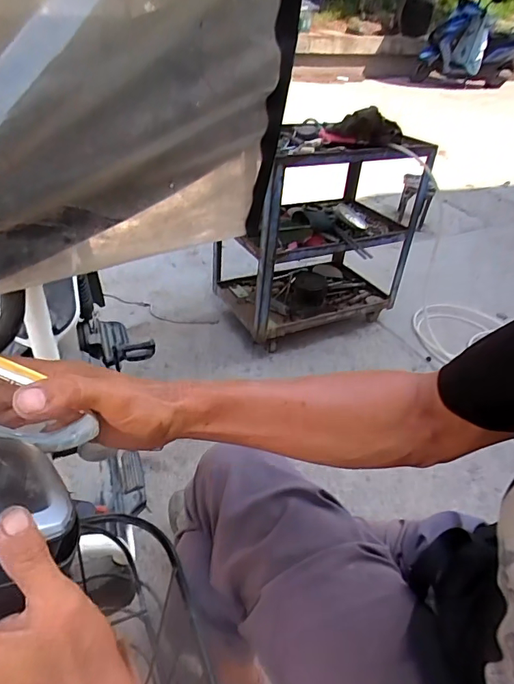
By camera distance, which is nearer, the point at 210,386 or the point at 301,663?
the point at 210,386

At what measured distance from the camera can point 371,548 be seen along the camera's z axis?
1.695ft

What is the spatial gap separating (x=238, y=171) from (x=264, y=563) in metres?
0.391

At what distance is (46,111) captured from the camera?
0.787 ft

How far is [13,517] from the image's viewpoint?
0.870ft

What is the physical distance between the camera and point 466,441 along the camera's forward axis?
422 mm

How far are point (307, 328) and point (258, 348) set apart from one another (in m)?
0.203

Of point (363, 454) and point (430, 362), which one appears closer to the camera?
point (363, 454)

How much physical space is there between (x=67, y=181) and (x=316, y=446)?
0.923 feet

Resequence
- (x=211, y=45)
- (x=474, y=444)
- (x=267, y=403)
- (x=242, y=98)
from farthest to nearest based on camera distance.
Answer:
1. (x=474, y=444)
2. (x=267, y=403)
3. (x=242, y=98)
4. (x=211, y=45)

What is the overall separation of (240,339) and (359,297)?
20.76 inches

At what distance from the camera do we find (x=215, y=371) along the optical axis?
1648 mm

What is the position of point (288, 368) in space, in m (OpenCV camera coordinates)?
(0.115, 0.100, 1.697)

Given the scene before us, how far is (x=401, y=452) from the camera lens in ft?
1.376

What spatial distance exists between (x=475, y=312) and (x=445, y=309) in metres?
0.128

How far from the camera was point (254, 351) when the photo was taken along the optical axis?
1.745 m

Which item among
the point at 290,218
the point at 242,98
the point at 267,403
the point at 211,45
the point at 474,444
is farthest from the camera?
the point at 290,218

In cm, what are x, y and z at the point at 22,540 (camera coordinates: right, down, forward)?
(-13.4, 11.4, 26.1)

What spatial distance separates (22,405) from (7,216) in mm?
110

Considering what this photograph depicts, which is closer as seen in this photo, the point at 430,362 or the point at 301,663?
the point at 301,663

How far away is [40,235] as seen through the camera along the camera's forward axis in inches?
11.28

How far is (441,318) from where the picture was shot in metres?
2.008

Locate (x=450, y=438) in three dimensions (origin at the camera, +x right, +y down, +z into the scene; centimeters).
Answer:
(17.8, 8.9, 42.2)
